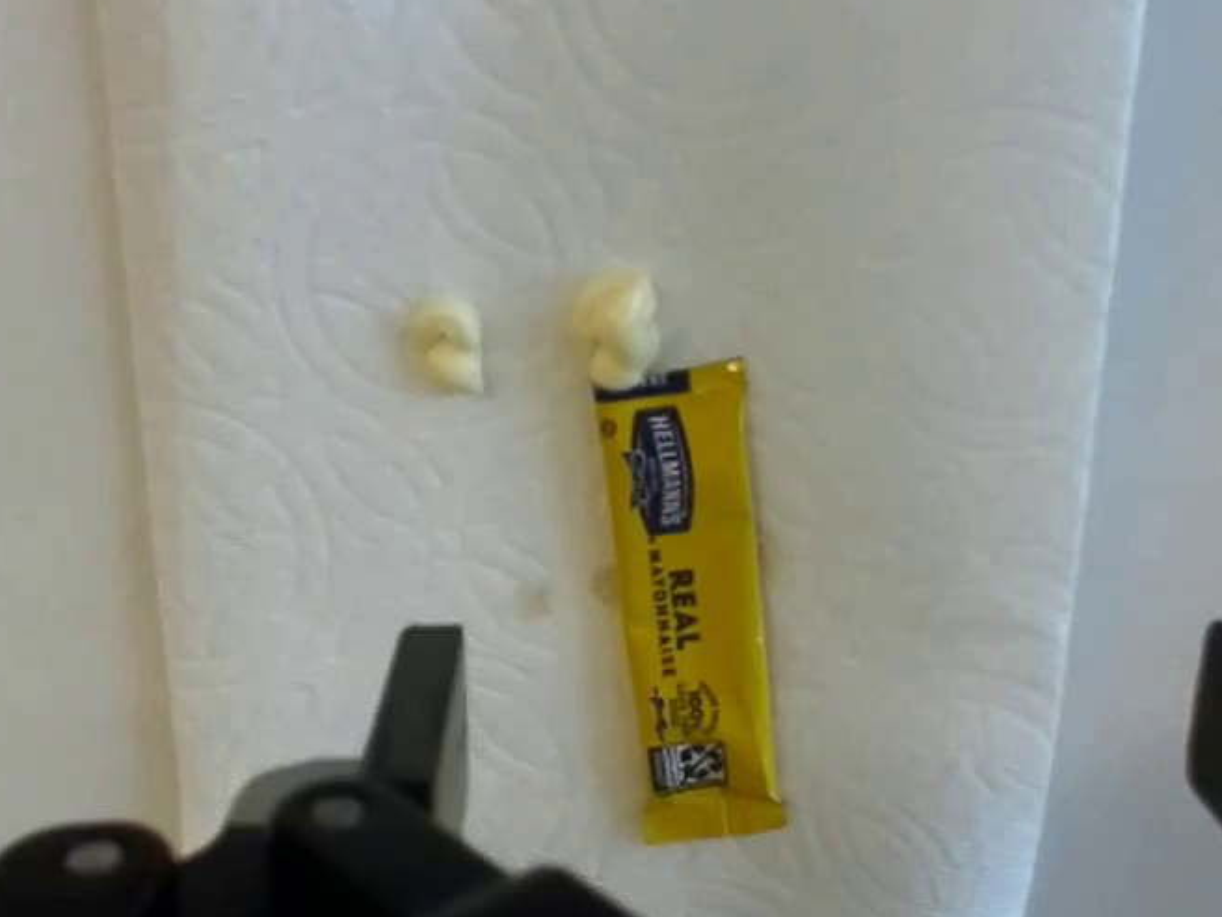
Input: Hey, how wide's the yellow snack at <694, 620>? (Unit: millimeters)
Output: 28 mm
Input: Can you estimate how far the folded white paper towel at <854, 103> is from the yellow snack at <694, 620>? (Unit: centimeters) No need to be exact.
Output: 10 cm
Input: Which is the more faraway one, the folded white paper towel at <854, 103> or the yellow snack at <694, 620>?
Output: The yellow snack
